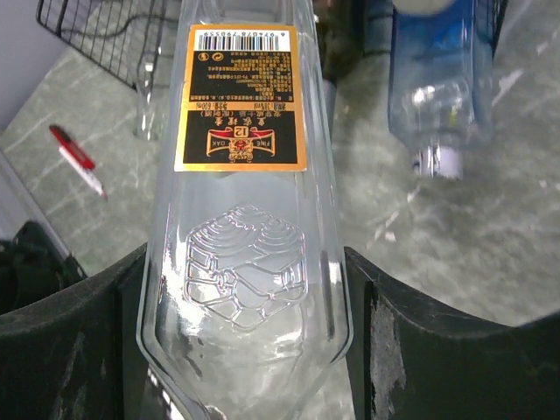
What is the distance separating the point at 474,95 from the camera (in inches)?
10.40

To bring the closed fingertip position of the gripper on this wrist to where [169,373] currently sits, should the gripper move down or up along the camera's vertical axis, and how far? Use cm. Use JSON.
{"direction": "down", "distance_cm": 2.7}

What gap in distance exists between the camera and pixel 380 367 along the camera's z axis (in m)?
0.10

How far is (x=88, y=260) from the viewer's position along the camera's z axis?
0.44 metres

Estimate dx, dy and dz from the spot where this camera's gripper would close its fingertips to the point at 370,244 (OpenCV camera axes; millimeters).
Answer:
(90, 12, 185)

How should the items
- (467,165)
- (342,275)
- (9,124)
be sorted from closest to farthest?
1. (342,275)
2. (467,165)
3. (9,124)

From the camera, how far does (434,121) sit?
0.27 meters

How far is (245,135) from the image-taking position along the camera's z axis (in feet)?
0.44

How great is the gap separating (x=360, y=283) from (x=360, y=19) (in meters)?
0.27

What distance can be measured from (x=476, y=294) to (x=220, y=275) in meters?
0.26

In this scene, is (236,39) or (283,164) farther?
(236,39)

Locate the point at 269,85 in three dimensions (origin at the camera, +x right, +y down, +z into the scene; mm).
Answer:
(-4, -48, 145)

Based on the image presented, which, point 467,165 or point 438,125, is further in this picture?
point 467,165

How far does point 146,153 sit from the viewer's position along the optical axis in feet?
1.45

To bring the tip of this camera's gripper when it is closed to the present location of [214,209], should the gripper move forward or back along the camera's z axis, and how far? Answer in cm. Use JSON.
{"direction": "back", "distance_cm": 2.8}

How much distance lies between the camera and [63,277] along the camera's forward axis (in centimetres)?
42.6

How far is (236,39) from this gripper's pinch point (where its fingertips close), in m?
0.09

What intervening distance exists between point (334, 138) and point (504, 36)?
0.552 ft

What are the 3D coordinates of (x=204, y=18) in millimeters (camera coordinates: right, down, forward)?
(-33, -83, 162)

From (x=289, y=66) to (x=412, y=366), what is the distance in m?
0.12

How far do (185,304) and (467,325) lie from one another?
0.234ft

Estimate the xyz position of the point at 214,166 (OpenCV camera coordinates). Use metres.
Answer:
(-0.022, -0.015, 0.128)

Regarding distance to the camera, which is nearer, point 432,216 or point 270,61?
point 270,61

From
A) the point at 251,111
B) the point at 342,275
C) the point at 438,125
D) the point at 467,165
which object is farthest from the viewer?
the point at 467,165

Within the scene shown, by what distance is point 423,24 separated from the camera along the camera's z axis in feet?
0.94

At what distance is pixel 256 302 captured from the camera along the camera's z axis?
0.11 metres

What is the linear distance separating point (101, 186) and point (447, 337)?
463 millimetres
